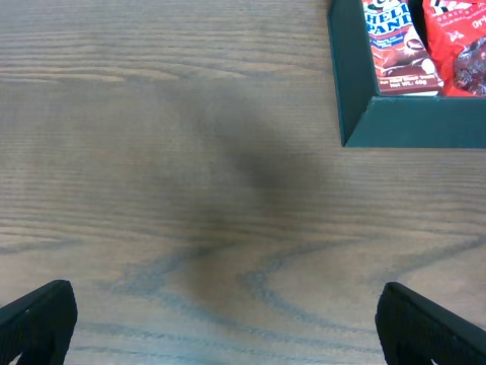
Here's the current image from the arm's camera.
the red snack bag at (474, 41) lateral offset from jaws (m; use signs: + is right) = 0.240
required lateral move for the box at (441, 122) = right
the red snack bag at (474, 41) up/down offset (gripper frame) (m; use signs: + is up) = 0.057
